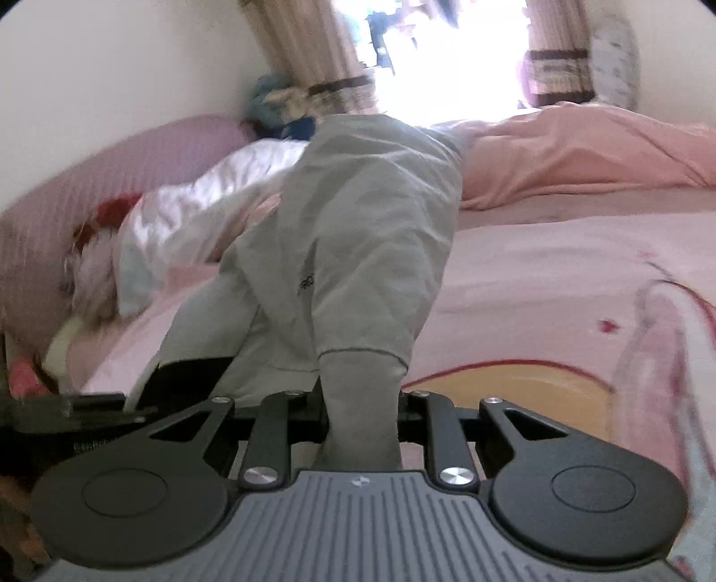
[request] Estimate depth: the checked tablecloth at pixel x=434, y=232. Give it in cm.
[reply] not in frame
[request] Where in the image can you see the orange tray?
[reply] not in view
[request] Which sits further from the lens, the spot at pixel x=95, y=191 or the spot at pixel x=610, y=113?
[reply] the spot at pixel x=95, y=191
